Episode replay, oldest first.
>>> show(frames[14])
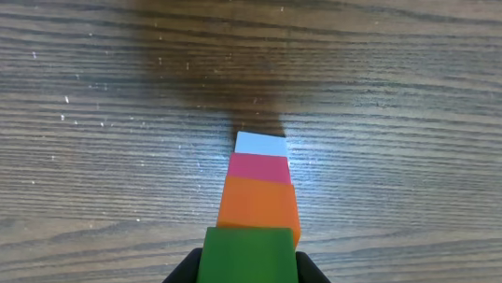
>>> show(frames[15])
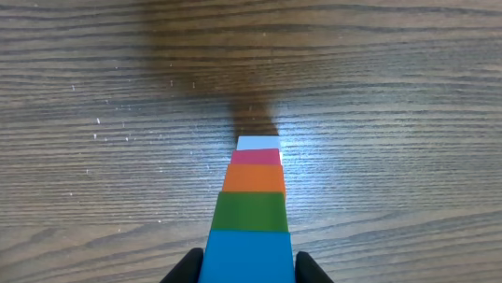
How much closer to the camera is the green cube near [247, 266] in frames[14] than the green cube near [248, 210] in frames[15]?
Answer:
2.2 cm
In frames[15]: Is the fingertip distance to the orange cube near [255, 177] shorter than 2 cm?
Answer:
no
